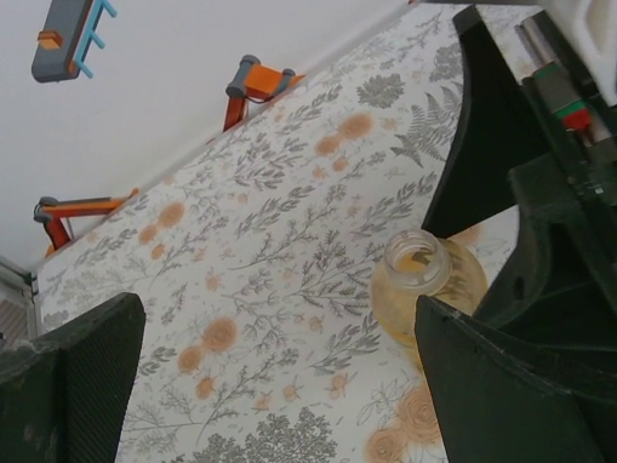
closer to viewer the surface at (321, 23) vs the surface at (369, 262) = surface at (369, 262)
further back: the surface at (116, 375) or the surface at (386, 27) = surface at (386, 27)
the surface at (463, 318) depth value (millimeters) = 122
